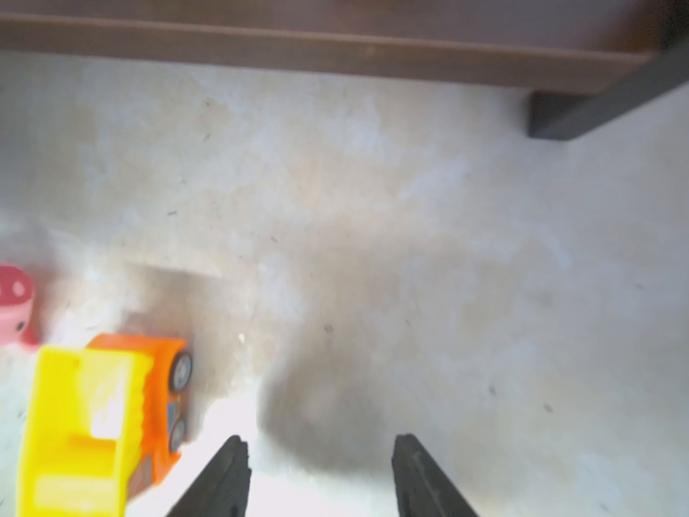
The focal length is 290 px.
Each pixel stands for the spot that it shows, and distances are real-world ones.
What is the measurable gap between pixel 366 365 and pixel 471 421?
4.1cm

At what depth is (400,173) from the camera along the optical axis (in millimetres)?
101

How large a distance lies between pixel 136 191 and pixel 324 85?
7.4 cm

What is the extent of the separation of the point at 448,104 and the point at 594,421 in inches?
4.44

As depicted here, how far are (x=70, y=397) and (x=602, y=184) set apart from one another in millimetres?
174

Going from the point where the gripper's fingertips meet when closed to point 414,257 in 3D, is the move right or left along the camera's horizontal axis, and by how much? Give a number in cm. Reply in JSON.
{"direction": "right", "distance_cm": 2.6}

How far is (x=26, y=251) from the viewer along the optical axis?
0.10m

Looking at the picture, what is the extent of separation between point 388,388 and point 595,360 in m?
0.07

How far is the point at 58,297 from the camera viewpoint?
98mm

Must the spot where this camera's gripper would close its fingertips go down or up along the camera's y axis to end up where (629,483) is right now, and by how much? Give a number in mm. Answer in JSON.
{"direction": "down", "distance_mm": 19}

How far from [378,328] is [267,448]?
5.8 cm

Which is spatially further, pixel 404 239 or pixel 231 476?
pixel 404 239

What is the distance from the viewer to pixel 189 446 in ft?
0.33

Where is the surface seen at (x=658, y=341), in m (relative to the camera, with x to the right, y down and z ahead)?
(0.105, 0.026, 0.105)

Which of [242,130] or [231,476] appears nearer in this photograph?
[231,476]

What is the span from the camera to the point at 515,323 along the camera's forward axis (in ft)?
0.34

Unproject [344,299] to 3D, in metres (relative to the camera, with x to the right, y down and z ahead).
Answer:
(0.000, 0.014, 0.102)

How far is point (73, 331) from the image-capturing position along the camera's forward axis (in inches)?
3.90

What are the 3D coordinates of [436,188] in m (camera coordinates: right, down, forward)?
(0.031, -0.022, 0.102)

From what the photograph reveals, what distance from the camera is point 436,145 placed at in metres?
0.10

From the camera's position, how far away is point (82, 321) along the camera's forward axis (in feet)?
0.33

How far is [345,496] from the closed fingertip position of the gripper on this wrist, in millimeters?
29

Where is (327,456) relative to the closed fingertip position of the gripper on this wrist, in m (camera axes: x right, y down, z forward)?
(-0.004, 0.013, 0.010)

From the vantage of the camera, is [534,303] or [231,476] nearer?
[231,476]

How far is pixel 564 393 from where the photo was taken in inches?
4.11
